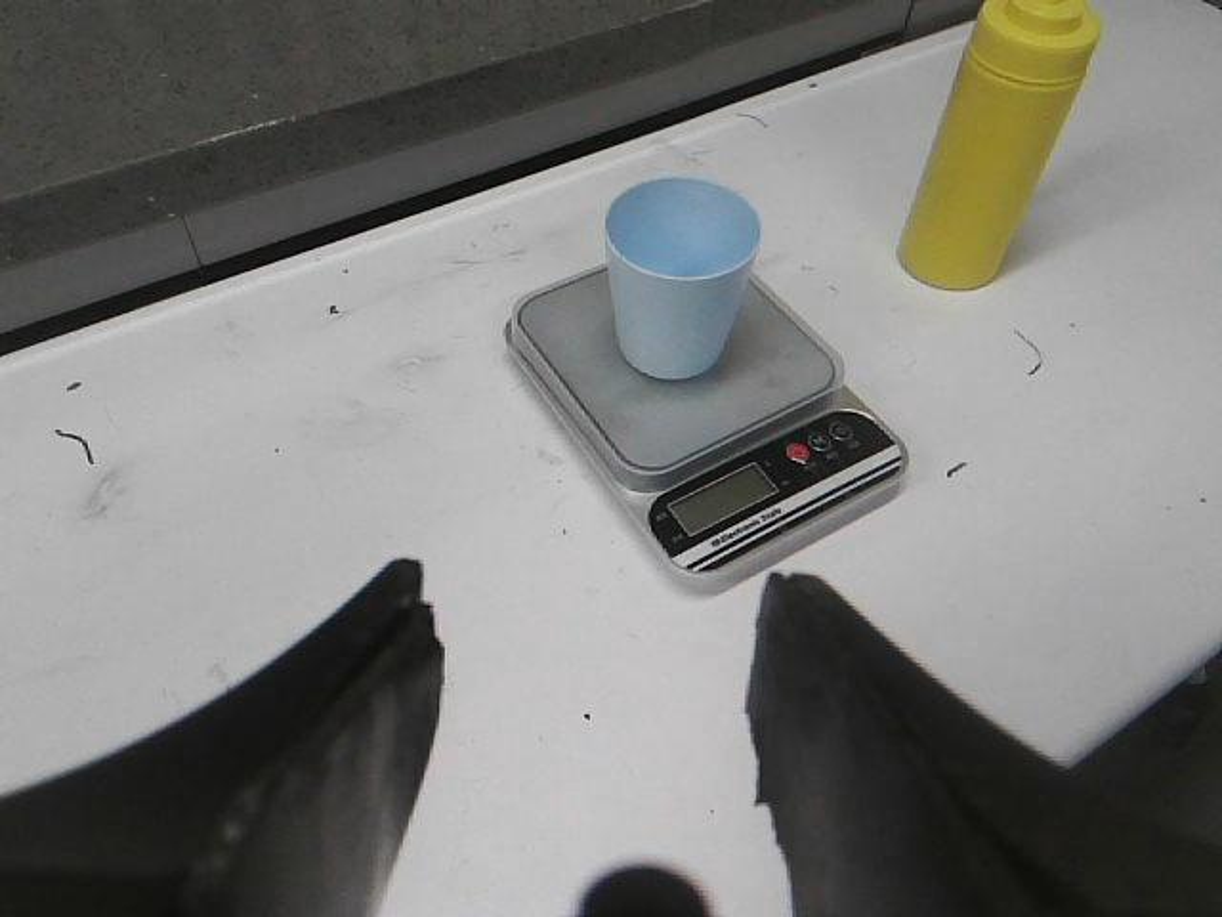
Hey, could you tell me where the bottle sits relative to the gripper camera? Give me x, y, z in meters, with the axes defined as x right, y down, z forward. (0.210, -0.184, 0.478)
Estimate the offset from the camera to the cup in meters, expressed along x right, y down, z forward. (0.035, -0.094, 0.483)
